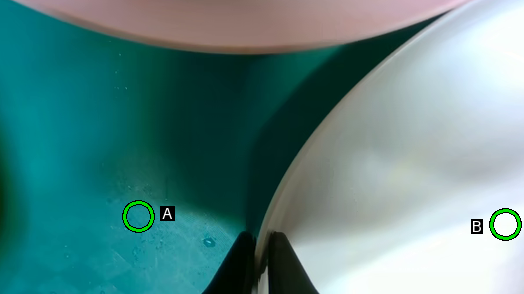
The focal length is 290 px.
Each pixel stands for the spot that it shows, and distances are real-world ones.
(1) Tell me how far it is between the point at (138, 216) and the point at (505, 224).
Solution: It comes to 5.3 in.
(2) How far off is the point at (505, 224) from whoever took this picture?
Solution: It's 4.2 in away.
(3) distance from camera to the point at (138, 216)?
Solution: Around 3.8 in.
